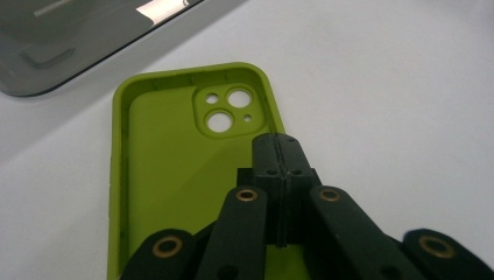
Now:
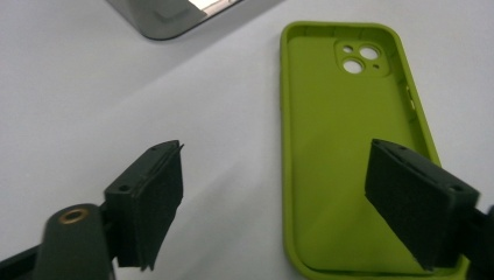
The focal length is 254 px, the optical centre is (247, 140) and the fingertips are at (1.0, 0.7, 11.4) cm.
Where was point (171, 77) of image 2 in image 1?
[41, 149]
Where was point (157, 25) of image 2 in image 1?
[27, 73]
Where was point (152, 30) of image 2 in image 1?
[17, 83]
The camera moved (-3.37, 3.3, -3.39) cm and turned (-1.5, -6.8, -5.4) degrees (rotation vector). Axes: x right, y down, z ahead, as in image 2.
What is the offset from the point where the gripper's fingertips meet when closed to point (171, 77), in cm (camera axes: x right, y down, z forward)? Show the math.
Match in image 1: (41, 149)
Lens distortion: small
Corrected for the turn = (41, 149) rotated by (1.5, 6.8, 5.4) degrees = (87, 125)
Shift in x = 87 − 171 = -84 px
Pixels from centre = 87 − 247 = -160 px
Depth = (focal length × move right − pixels from centre × move ahead) ÷ shift = (254 × (-3.37) − (-160) × (-3.39)) ÷ (-84) = (-855.98 − 542.4) ÷ (-84) = -1398.38 ÷ (-84) = 16.6 cm
Right of the camera = (x − centre x) × depth ÷ focal length = (171 − 247) × 16.6 ÷ 254 = -5.0 cm
Down from the camera = (y − centre y) × depth ÷ focal length = (77 − 140) × 16.6 ÷ 254 = -4.1 cm
Offset = (right, down, depth) − fingertips = (-5.0, -4.1, 16.6) − (1.0, 0.7, 11.4) = (-6.0, -4.8, 5.2) cm
Would closing now pinch that exact spot? no
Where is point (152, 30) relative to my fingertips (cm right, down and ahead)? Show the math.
Match in image 1: (17, 83)
Lens distortion: small
Corrected for the turn = (17, 83) rotated by (1.5, 6.8, 5.4) degrees = (71, 63)
Shift in x = 71 − 152 = -81 px
Pixels from centre = 71 − 247 = -176 px
Depth = (focal length × move right − pixels from centre × move ahead) ÷ shift = (254 × (-3.37) − (-176) × (-3.39)) ÷ (-81) = (-855.98 − 596.64) ÷ (-81) = -1452.62 ÷ (-81) = 17.9 cm
Right of the camera = (x − centre x) × depth ÷ focal length = (152 − 247) × 17.9 ÷ 254 = -6.7 cm
Down from the camera = (y − centre y) × depth ÷ focal length = (30 − 140) × 17.9 ÷ 254 = -7.8 cm
Offset = (right, down, depth) − fingertips = (-6.7, -7.8, 17.9) − (1.0, 0.7, 11.4) = (-7.7, -8.5, 6.5) cm
Would closing now pinch that exact spot? no
